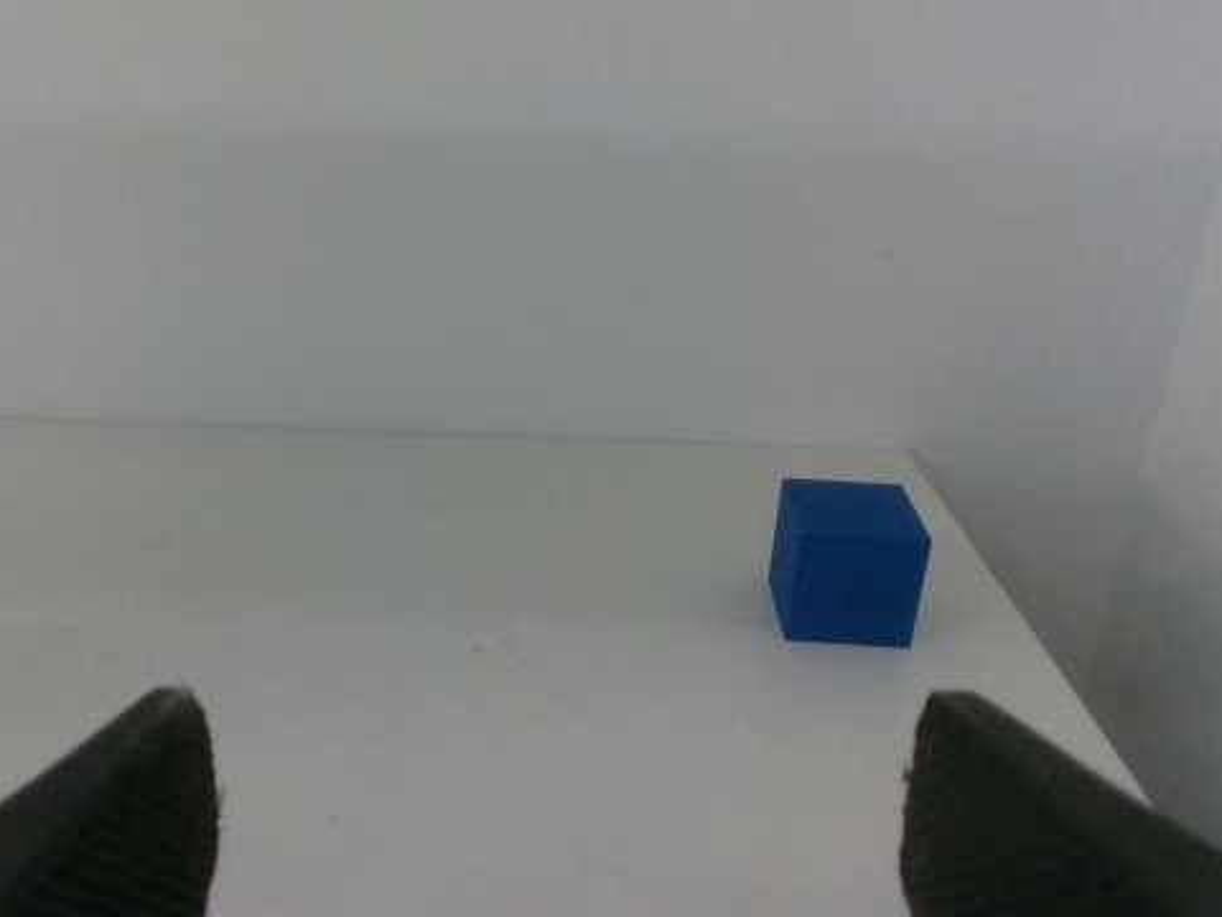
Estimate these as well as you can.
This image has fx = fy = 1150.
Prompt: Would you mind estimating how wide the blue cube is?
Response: 6.1 centimeters

